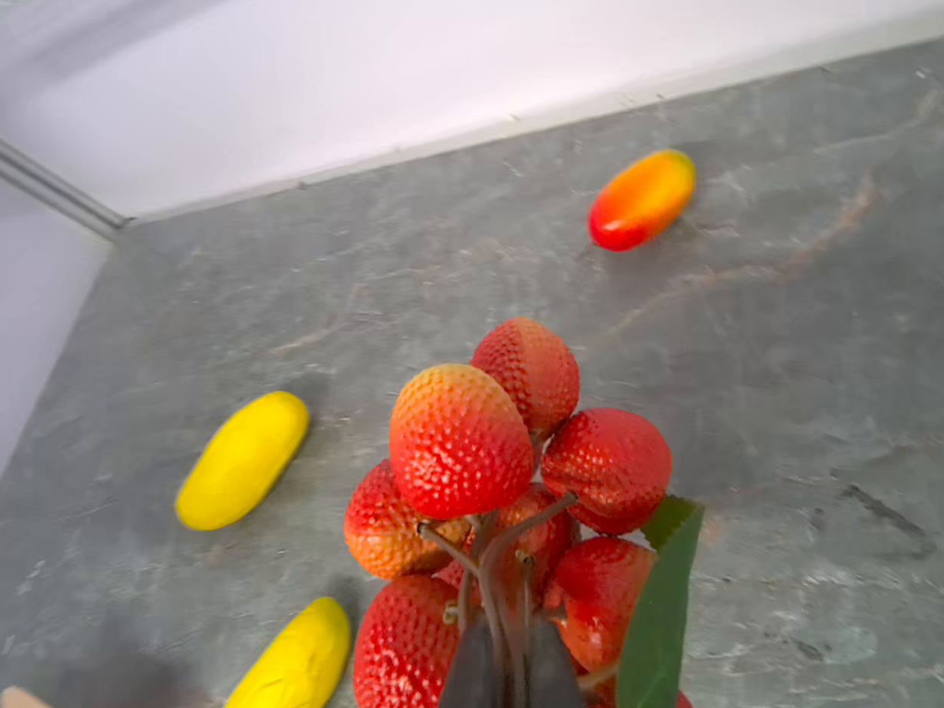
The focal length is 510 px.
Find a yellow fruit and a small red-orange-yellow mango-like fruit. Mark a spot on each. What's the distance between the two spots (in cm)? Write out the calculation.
Yellow fruit: pixel (280, 696), depth: about 30.3 cm
Small red-orange-yellow mango-like fruit: pixel (641, 201), depth: about 32.8 cm
Difference in the image plane: about 35.7 cm
Depth difference = 32.8 - 30.3 = 2.5 cm
Straight-line distance = sqrt(difference in the image plane^2 + depth difference^2) = sqrt(35.7^2 + 2.5^2) = 35.8 cm
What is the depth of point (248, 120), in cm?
55.3
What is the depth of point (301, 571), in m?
0.380
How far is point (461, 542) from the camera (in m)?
0.140
